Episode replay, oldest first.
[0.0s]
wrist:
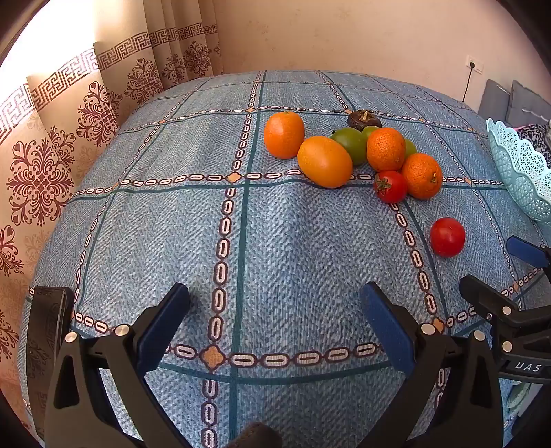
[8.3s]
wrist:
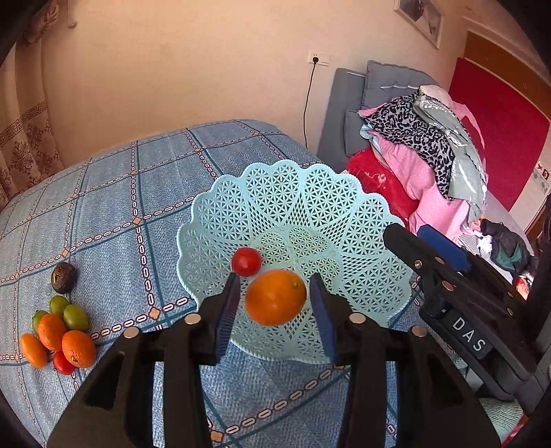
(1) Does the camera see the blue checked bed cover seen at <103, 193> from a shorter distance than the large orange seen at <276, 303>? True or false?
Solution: False.
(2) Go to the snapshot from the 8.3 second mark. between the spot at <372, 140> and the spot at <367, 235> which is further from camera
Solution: The spot at <372, 140>.
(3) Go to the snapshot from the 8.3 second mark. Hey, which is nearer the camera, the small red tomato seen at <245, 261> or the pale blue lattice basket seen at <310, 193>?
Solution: The small red tomato.
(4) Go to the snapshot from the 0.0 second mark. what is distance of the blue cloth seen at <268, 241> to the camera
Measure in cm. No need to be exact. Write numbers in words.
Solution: Thirteen centimetres.
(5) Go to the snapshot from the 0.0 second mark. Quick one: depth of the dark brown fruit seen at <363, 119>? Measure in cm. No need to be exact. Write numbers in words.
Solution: Nineteen centimetres.
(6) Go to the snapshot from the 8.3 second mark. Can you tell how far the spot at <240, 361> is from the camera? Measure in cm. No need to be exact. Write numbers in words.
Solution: Fifteen centimetres.
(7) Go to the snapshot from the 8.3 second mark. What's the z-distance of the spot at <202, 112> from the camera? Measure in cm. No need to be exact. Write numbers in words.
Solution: Ninety-six centimetres.
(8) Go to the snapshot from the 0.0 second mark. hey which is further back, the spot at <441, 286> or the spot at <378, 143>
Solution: The spot at <378, 143>.
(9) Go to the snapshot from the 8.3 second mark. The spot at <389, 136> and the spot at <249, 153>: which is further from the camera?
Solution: The spot at <389, 136>.
